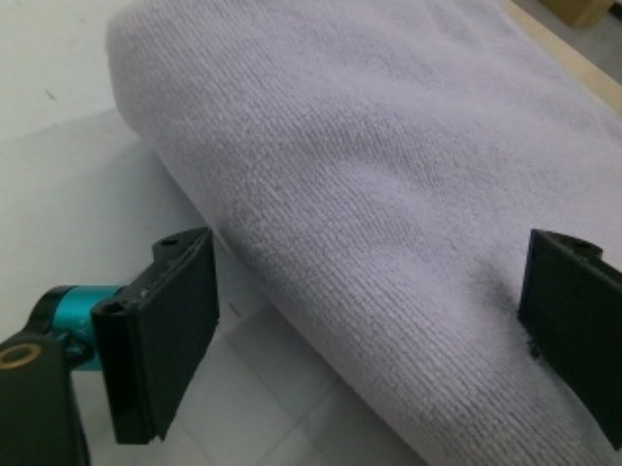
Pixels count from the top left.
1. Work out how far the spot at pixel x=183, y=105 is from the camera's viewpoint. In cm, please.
8
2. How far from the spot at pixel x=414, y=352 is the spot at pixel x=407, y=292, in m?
0.01
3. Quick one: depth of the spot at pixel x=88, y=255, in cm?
11
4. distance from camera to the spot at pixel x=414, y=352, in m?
0.08
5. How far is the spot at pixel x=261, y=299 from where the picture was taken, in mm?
116
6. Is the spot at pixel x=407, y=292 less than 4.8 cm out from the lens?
No.
